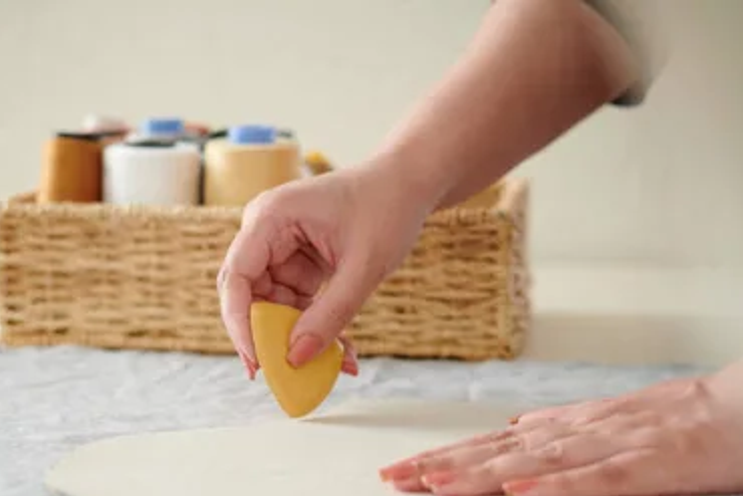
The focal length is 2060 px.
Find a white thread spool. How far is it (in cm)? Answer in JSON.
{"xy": [151, 173], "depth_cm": 117.6}
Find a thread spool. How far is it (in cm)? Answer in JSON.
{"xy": [248, 165], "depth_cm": 118.1}
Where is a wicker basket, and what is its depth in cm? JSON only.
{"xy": [187, 256], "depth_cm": 114.9}
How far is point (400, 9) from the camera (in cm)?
150.7
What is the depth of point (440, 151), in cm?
96.3
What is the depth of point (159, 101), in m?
1.59
